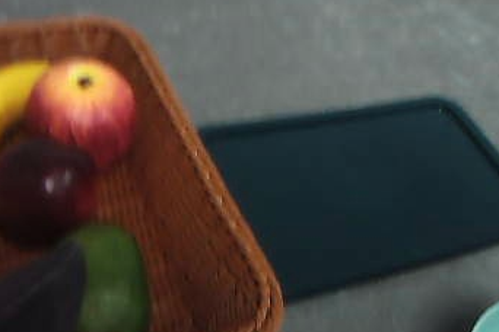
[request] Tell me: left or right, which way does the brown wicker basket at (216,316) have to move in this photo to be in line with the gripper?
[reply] Right.
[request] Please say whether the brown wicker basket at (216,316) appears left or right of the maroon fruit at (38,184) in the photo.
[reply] Right.
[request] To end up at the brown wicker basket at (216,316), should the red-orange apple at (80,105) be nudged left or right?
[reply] Right.
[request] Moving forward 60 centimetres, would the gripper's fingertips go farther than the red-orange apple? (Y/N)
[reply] Y.
